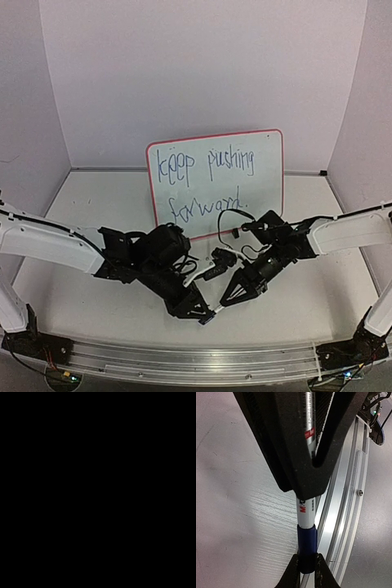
fingertip centering move for the marker near (305, 514): left: 0 centimetres; up: 4 centimetres
